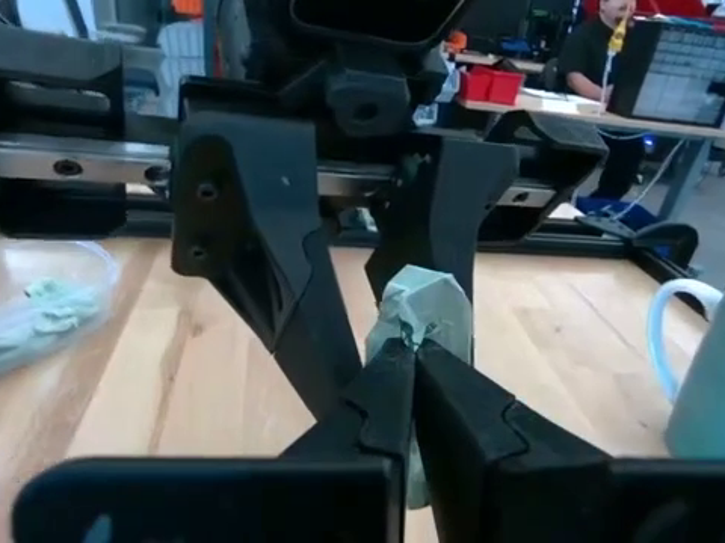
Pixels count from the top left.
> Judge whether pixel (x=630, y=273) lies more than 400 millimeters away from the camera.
Yes.
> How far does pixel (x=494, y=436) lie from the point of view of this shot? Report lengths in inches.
It's roughly 2.5 inches from the lens.
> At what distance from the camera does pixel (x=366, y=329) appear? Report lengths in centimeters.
It's about 40.0 centimeters away.
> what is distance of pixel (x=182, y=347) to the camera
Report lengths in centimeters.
I'd estimate 35.4 centimeters.
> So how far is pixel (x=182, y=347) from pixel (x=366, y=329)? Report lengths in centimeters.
It comes to 14.3 centimeters.
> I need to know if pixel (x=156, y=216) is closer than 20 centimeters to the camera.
No.
